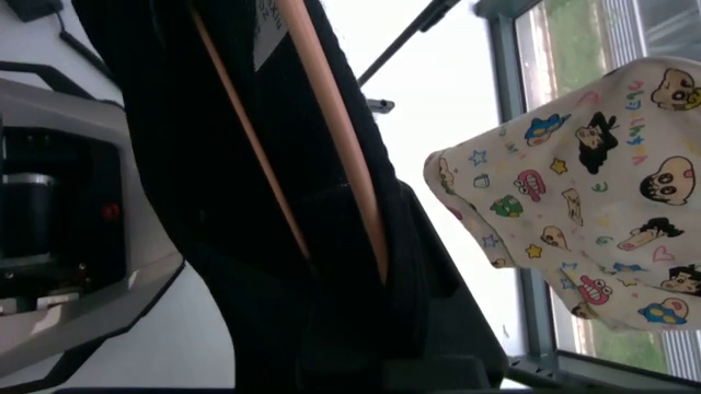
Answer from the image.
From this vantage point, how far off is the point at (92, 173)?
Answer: Approx. 0.701 m
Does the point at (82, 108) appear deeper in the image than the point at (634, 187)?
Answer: Yep
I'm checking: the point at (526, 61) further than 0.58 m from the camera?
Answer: Yep
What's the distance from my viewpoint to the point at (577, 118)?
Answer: Approx. 0.412 m
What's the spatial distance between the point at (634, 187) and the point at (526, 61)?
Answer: Approx. 1.255 m
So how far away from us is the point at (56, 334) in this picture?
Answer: Approx. 0.636 m
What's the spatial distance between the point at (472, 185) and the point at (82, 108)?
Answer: Approx. 0.735 m
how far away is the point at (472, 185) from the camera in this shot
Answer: Approx. 0.539 m
